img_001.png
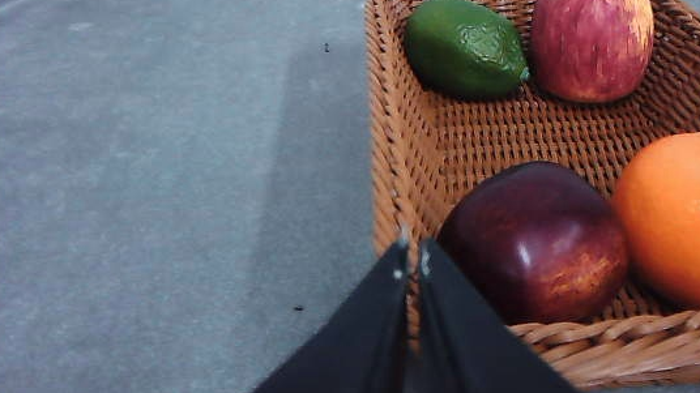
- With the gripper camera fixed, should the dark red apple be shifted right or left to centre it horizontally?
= left
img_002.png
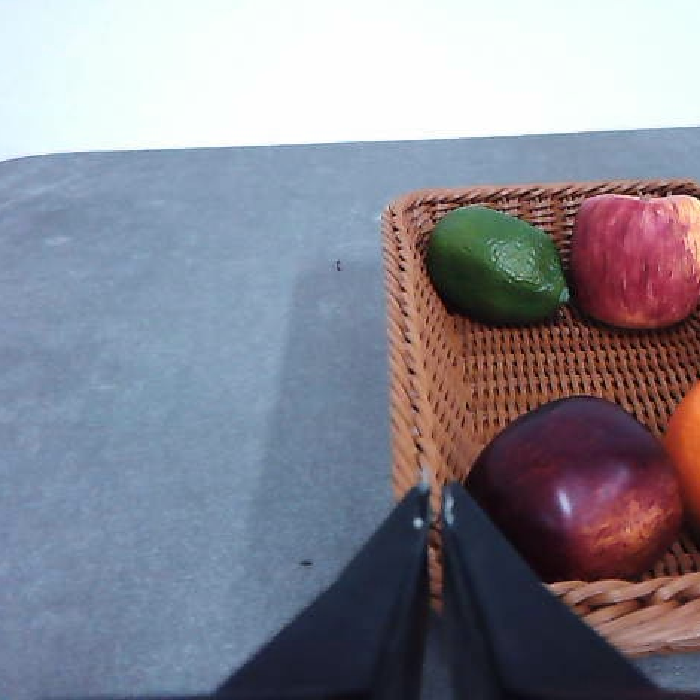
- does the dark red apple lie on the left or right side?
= right
